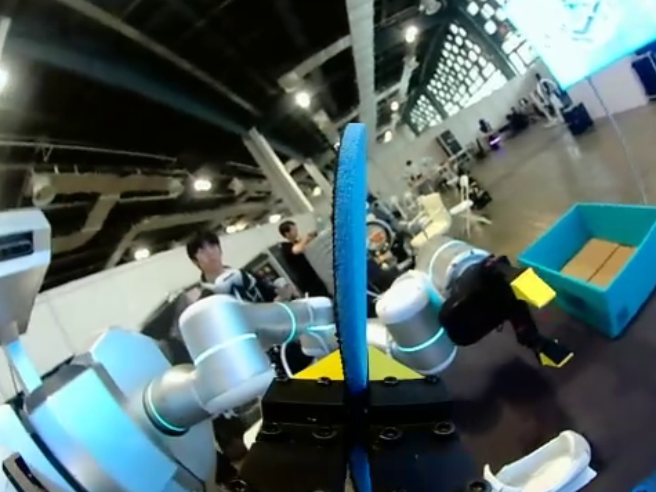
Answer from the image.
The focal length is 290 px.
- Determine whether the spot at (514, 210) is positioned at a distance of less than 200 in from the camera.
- Yes
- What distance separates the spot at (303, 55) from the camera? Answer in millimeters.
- Roughly 5147 mm
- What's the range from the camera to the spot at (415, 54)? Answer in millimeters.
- Roughly 6549 mm
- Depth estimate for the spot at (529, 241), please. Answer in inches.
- Roughly 96.0 in
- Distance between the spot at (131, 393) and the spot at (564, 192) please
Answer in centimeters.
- Roughly 398.6 cm
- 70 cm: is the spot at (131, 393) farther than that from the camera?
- No
